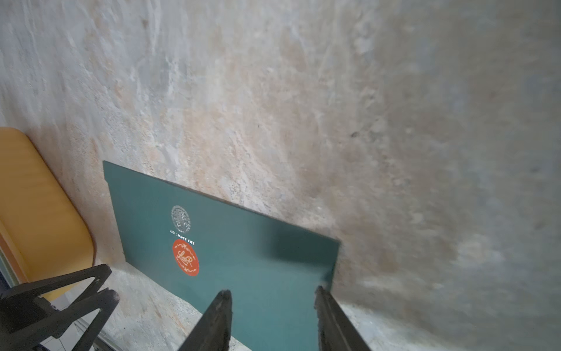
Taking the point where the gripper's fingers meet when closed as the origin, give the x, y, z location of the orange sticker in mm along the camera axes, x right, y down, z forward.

(-73, 1, 66)

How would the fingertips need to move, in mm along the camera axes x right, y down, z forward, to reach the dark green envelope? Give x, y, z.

(-8, -10, 23)

